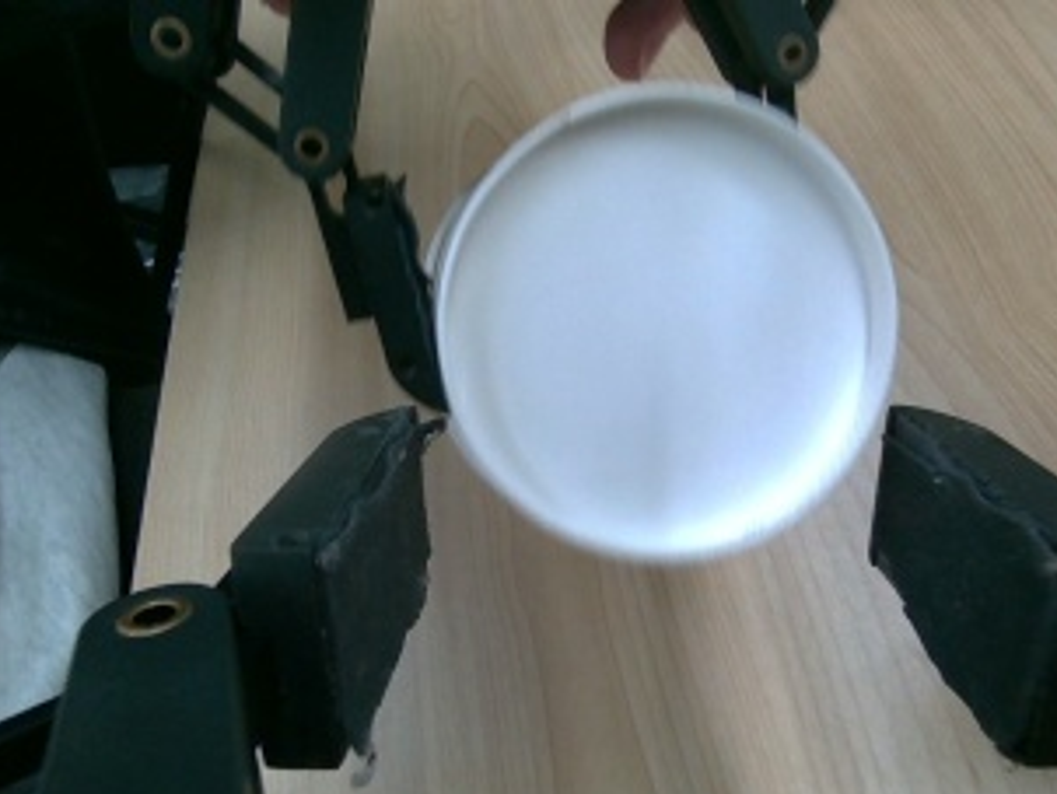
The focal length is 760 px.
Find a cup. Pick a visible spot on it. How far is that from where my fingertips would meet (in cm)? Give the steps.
Where the fingertips would meet: pixel (650, 463), depth ~ 11.2 cm
Cup: pixel (659, 257), depth ~ 11.5 cm
Ahead = object depth - fingertip depth = 11.5 - 11.2 = 0.3 cm
Right of the fingertips ~ 0.2 cm
Down from the fingertips ~ -3.1 cm
Straight-line distance = sqrt(ahead**2 + right**2 + down**2) = sqrt(0.3**2 + 0.2**2 + (-3.1)**2) = 3.1 cm
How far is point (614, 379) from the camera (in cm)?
11.7
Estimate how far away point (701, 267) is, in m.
0.115
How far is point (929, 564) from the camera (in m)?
0.086
